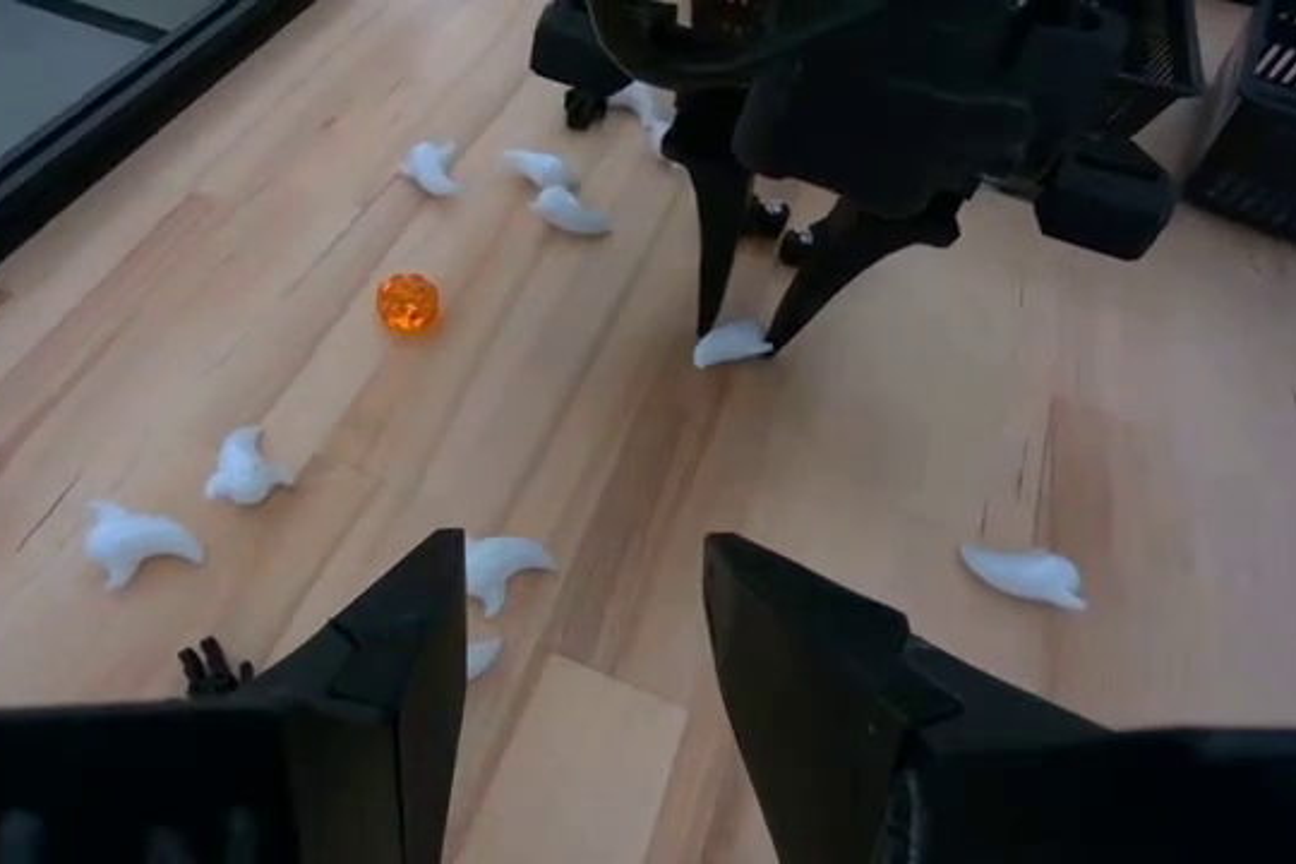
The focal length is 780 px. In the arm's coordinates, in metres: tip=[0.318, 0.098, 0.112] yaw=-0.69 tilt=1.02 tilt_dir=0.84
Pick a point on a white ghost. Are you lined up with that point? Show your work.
White ghost: at (128, 538)
Spot straight below the gripper: (564, 793)
Error right in the image ≈ -0.128 m
Error up in the image ≈ 0.066 m
Image right, in the arm's axes = (cos(yaw), sin(yaw)) = (cos(-0.69), sin(-0.69)) = (0.771, -0.637)
Image up, in the arm's axes = (-sin(yaw), cos(yaw)) = (0.637, 0.771)
Move = error right · image right + error up · image up = -0.128 · (0.771, -0.637) + 0.066 · (0.637, 0.771) = (-0.057, 0.132) m
Target = tip + move = (0.318, 0.098) + (-0.057, 0.132) = (0.261, 0.230) m
Distance to move = √((-0.057)² + 0.132²) = 0.144 m
Lined up (within 0.02 m)? 0.144 ≥ 0.02, so no
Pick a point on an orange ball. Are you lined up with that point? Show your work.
Orange ball: at (406, 291)
Spot straight below the gripper: (564, 793)
Error right in the image ≈ -0.056 m
Error up in the image ≈ 0.165 m
Image right, in the arm's axes = (cos(yaw), sin(yaw)) = (cos(-0.69), sin(-0.69)) = (0.771, -0.637)
Image up, in the arm's axes = (-sin(yaw), cos(yaw)) = (0.637, 0.771)
Move = error right · image right + error up · image up = -0.056 · (0.771, -0.637) + 0.165 · (0.637, 0.771) = (0.062, 0.163) m
Target = tip + move = (0.318, 0.098) + (0.062, 0.163) = (0.380, 0.261) m
Distance to move = √(0.062² + 0.163²) = 0.174 m
Lined up (within 0.02 m)? 0.174 ≥ 0.02, so no
